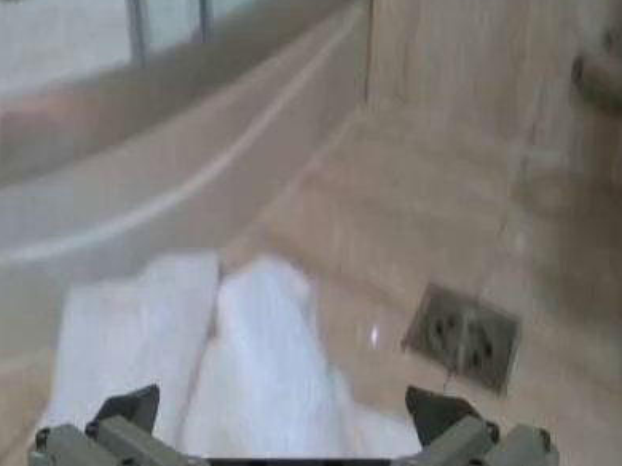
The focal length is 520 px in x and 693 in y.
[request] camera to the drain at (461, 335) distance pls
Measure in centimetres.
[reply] 61.3 centimetres
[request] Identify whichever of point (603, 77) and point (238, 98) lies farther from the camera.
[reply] Point (603, 77)
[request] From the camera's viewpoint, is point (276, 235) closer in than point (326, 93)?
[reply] Yes
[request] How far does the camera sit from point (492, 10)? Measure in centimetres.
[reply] 83.9 centimetres
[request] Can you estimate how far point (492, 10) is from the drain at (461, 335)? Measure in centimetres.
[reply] 42.9 centimetres
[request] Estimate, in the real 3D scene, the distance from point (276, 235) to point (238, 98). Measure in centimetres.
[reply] 15.0 centimetres
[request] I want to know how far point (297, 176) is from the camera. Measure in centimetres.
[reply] 79.8 centimetres
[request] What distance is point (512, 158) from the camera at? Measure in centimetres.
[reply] 86.9 centimetres
